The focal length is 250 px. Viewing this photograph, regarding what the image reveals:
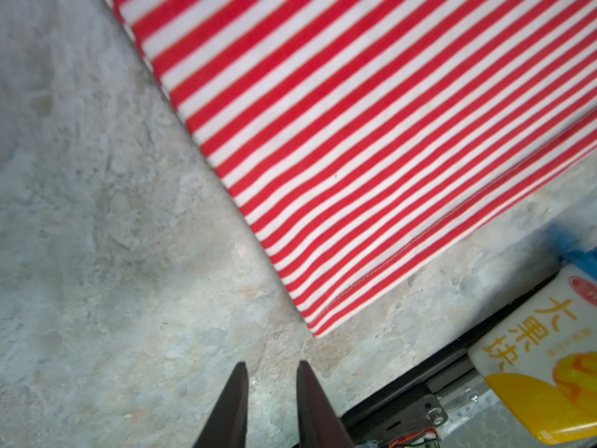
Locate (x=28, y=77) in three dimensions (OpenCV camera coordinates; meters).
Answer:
(-0.090, -0.046, 0.075)

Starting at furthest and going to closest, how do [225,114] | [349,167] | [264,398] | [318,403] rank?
[264,398] → [349,167] → [225,114] → [318,403]

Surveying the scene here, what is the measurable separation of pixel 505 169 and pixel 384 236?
0.07 meters

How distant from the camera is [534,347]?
18.8cm

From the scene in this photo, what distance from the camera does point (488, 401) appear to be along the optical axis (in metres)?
0.28

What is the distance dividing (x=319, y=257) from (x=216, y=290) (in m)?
0.06

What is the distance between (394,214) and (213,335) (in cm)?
12.2

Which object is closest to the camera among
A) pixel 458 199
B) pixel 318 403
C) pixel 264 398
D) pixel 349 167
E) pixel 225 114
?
pixel 318 403

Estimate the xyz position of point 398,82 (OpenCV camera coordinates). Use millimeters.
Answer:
(42, -56, 114)

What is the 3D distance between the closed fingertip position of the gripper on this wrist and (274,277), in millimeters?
54

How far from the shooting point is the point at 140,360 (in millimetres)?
135

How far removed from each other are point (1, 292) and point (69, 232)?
0.142ft

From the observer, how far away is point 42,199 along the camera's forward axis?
0.294 ft

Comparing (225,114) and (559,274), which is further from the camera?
(559,274)

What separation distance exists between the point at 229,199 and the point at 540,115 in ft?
0.54

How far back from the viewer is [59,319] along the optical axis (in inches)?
4.37

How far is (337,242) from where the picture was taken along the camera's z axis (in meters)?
0.14

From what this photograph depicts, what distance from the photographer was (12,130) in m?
0.08

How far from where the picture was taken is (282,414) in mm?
200

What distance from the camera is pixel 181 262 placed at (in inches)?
4.69

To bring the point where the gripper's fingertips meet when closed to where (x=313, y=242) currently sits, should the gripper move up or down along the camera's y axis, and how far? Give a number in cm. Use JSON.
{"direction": "up", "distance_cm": 4.4}

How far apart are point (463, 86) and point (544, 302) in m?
0.16

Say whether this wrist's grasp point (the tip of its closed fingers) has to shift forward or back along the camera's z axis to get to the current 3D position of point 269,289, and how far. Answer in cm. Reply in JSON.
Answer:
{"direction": "forward", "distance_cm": 5.0}

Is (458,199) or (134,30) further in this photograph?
(458,199)

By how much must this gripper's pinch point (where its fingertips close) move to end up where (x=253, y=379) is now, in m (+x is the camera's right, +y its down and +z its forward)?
(-0.021, 0.048, 0.078)

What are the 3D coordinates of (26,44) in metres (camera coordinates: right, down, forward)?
(-0.087, -0.054, 0.072)

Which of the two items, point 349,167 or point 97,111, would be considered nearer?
point 97,111
